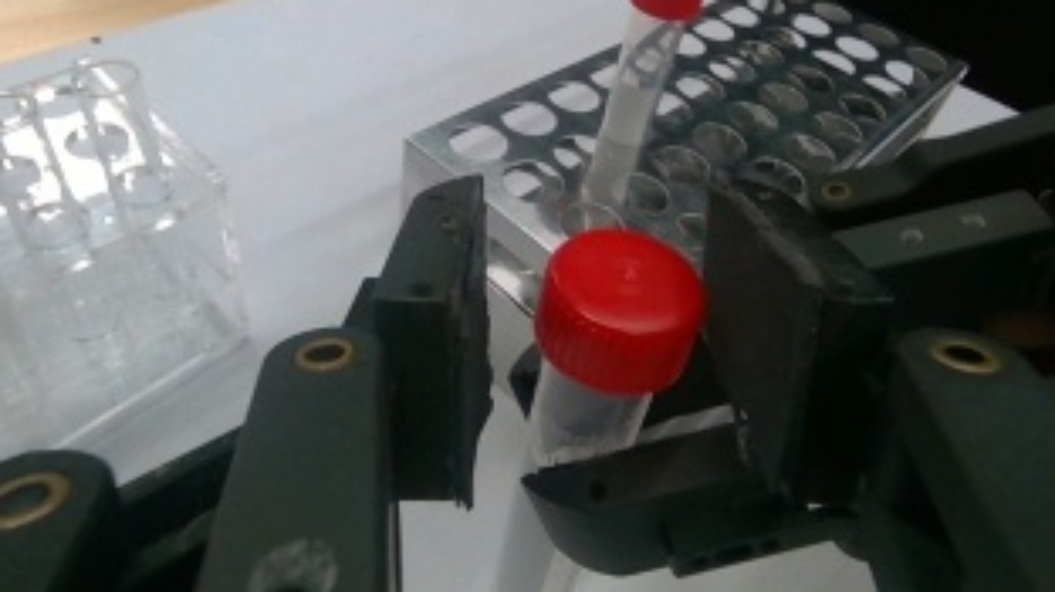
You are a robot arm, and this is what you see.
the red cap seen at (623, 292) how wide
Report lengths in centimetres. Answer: Looks like 2.0 centimeters.
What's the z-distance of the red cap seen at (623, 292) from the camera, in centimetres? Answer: 9.2 centimeters or so.
